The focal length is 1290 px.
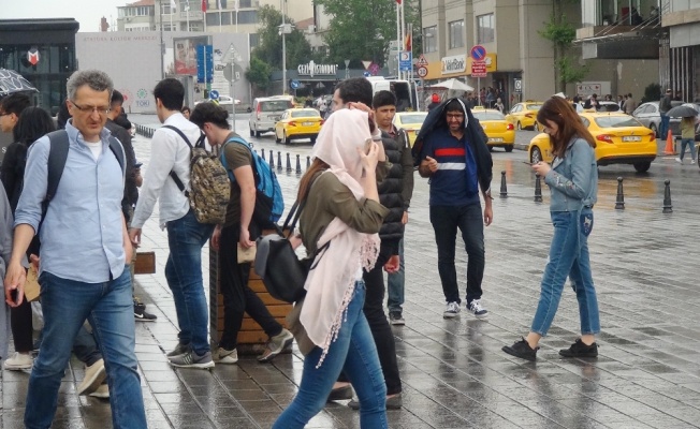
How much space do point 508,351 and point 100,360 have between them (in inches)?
114

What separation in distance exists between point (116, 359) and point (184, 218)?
8.39ft

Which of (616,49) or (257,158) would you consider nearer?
(257,158)

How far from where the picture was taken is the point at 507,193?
2509cm

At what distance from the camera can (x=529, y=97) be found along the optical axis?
2867 inches

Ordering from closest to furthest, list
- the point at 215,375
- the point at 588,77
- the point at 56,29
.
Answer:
the point at 215,375, the point at 56,29, the point at 588,77

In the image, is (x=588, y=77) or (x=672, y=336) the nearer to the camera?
(x=672, y=336)

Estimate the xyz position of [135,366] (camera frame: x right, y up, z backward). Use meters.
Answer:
(-1.01, -0.72, -6.07)

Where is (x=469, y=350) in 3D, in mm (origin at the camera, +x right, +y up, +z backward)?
(870, -986, -9336)

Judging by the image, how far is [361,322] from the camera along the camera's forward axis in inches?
227

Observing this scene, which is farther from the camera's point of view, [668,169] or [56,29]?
[668,169]

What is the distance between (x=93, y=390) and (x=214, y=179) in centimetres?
156

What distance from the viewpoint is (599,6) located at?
59031 mm

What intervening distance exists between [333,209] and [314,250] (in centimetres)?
23

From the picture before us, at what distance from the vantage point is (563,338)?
9.75 m

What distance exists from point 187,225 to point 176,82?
40.1 inches

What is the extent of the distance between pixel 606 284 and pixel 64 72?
12.2m

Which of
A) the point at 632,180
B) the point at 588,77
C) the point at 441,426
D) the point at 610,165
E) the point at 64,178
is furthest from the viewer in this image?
the point at 588,77

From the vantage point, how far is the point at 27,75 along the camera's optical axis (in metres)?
21.7

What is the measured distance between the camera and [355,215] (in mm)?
5582

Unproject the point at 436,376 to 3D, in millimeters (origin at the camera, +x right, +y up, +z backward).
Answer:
(563, -1060, -8375)

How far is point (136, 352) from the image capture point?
30.3 feet

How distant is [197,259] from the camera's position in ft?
28.0
